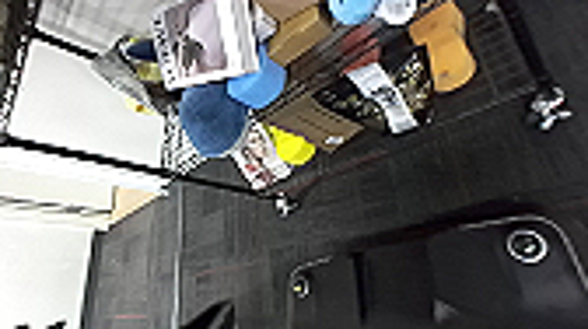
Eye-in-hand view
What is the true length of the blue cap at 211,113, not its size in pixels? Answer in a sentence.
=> I'd say 15.2 cm.
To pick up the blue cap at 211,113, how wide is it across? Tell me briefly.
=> Close to 10.4 cm.
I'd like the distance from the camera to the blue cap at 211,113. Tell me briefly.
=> Depth: 59.9 cm.
